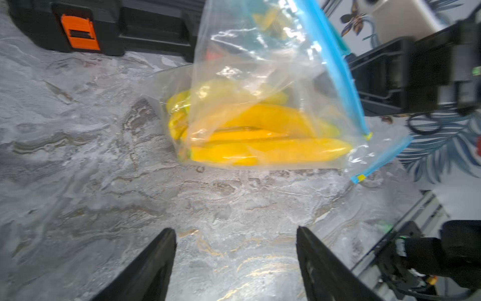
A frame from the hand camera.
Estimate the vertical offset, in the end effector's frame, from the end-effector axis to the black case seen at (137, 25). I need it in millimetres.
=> up 127
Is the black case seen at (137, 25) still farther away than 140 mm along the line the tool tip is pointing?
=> Yes.
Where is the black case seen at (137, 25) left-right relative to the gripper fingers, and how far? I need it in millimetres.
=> left 182
